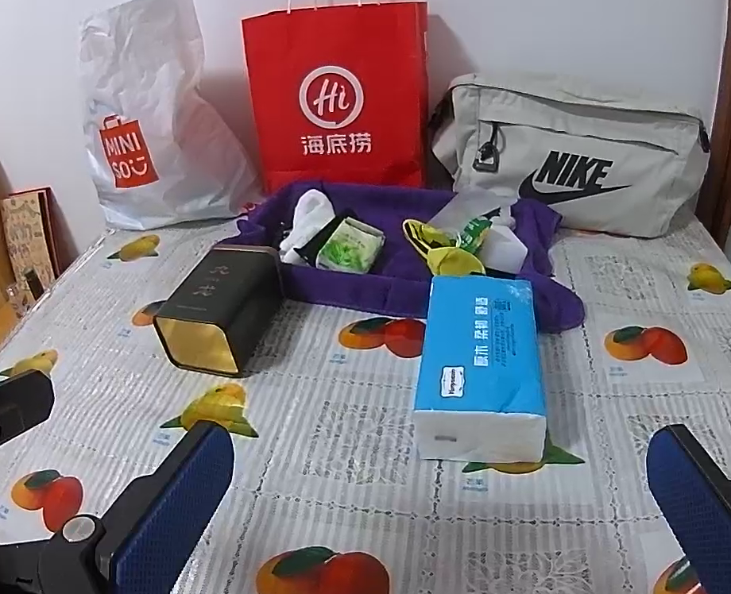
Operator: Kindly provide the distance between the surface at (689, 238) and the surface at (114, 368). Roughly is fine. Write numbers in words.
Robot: Seventy-one centimetres.
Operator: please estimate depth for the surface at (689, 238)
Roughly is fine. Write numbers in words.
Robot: Fifty-five centimetres.
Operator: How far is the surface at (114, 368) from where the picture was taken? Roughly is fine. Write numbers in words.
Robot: Forty-five centimetres.
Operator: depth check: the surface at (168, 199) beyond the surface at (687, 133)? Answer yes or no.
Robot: Yes.
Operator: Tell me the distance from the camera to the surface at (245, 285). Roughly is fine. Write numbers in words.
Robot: Forty-three centimetres.
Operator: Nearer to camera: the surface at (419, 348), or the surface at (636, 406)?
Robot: The surface at (636, 406).
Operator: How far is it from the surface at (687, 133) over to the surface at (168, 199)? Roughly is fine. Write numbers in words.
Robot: Seventy centimetres.
